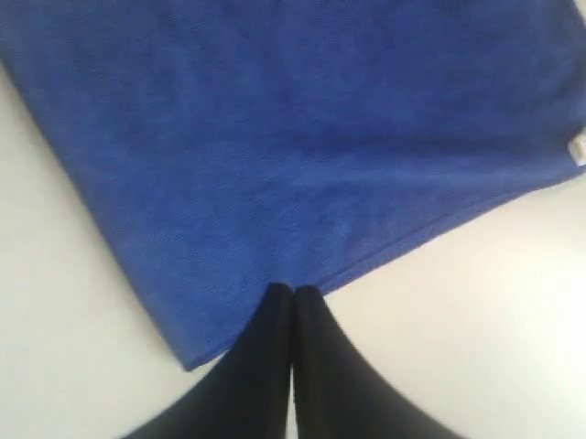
Judging from the image, how far is point <145, 24> from the towel at <302, 137>, in m? Answer in JSON.
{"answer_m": 0.105}

I need to know: is point <145, 24> over 0.6 m from the camera? Answer in JSON.
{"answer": false}

Say which is more distant from the camera: point <333, 354> or the towel at <302, 137>. Answer in JSON.
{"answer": "towel at <302, 137>"}

Checking: how far is point <66, 95> from my camera right now, in m? Answer in JSON.
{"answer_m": 0.246}

Report the depth value at point <113, 65>. [m] Answer in JSON.
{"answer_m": 0.248}

How far from the camera would you say point <403, 260> is, in m? Answer in JSON.
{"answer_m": 0.281}

Is point <398, 14> less than 0.13 m from the camera? Answer in JSON.
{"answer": false}

